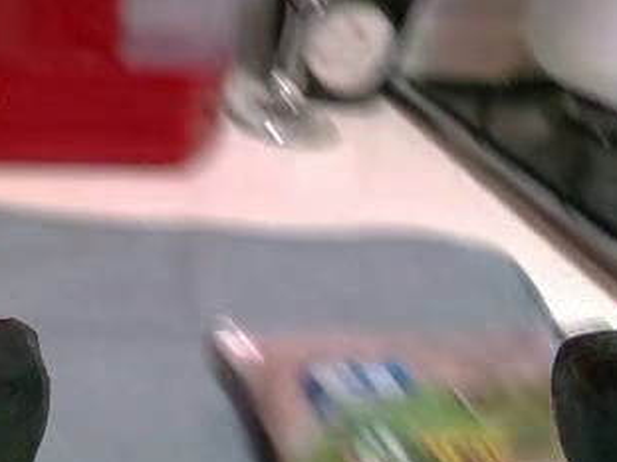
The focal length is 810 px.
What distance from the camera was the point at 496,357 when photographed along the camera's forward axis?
0.842 ft

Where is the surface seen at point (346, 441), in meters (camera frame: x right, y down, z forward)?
(0.009, 0.054, 0.207)

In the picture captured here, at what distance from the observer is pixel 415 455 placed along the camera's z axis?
203 mm

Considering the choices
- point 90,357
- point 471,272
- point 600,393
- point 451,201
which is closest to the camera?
point 600,393

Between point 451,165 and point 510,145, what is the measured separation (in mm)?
39

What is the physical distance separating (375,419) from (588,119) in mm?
354

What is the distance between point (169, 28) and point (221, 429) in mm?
209

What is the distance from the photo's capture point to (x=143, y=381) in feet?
0.801

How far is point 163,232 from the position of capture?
1.110ft

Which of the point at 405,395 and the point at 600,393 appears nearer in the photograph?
the point at 600,393

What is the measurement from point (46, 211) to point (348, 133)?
208 mm

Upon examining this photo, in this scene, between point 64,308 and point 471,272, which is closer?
point 64,308

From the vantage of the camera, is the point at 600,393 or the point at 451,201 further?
the point at 451,201

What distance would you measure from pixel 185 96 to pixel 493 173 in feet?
0.593

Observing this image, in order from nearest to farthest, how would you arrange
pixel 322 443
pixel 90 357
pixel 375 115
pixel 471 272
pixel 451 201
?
pixel 322 443
pixel 90 357
pixel 471 272
pixel 451 201
pixel 375 115

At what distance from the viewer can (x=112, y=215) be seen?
34.9 cm

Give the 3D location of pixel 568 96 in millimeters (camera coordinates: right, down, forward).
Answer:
(159, -82, 519)

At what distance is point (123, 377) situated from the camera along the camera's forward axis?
24.5 centimetres

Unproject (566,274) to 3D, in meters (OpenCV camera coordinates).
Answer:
(0.116, 0.021, 0.378)

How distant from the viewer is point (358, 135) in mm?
490

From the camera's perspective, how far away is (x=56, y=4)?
34.7 cm

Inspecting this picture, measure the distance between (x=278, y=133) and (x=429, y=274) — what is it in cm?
16.4

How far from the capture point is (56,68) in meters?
0.358
